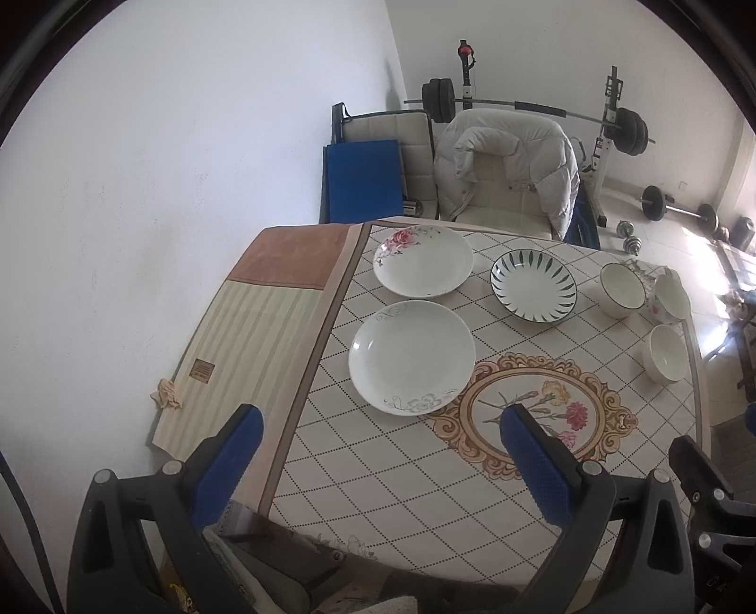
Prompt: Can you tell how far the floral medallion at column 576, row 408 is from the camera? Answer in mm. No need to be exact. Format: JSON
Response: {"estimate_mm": 369}

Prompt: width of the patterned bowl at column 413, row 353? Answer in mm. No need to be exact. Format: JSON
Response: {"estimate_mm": 207}

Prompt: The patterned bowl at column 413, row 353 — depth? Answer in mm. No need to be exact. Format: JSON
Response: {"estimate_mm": 479}

